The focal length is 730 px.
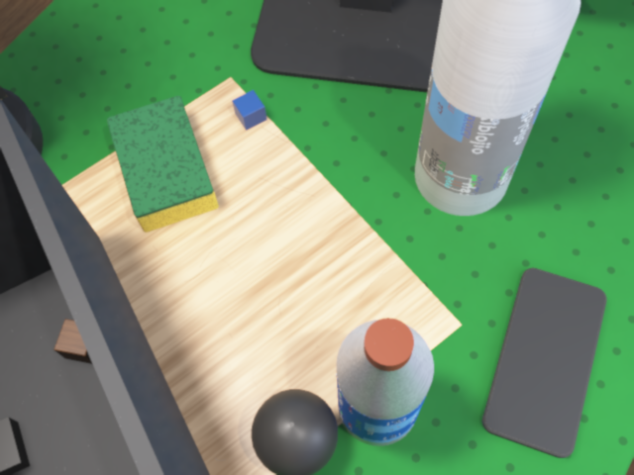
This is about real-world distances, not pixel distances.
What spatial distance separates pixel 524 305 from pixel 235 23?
16.54 inches

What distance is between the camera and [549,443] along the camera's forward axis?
574 mm

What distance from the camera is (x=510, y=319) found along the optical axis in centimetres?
62.0

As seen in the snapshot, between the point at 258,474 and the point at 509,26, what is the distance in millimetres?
382

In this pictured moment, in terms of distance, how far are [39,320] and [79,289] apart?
0.830ft

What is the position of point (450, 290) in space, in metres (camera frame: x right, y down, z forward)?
(0.117, 0.047, 0.640)

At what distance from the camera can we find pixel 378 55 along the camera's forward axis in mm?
741

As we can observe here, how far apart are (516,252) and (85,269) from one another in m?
0.376

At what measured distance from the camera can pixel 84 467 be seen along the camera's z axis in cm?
58.3

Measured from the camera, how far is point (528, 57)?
470mm

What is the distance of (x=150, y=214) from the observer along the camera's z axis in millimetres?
647

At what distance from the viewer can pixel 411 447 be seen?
1.916 ft

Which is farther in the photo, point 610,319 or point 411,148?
point 411,148

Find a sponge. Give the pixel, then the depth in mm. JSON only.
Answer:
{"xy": [161, 164], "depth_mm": 663}

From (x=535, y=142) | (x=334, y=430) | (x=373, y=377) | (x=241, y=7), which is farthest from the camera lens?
(x=241, y=7)

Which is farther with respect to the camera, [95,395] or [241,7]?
[241,7]

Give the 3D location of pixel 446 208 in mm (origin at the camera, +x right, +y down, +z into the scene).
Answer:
(118, -27, 666)

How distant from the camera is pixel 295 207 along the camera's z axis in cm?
68.1

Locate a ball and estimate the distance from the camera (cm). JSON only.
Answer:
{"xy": [294, 432], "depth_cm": 52.7}
